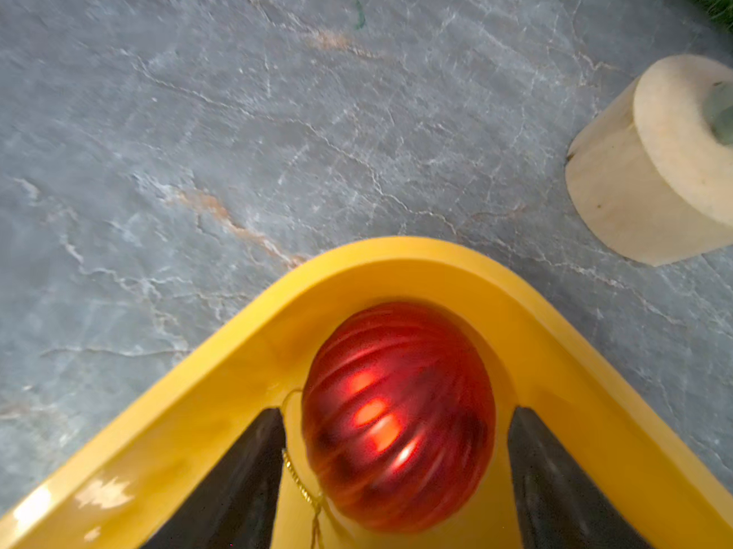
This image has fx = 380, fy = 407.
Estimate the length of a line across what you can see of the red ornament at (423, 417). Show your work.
Real size ≈ 5.1 cm
Opposite edges: (302, 414), (494, 420)
Size in pixels = √((494 - 302)² + (420 - 414)²) = 192 px
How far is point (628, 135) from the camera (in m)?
0.150
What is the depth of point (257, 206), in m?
0.160
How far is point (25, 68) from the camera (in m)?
0.164
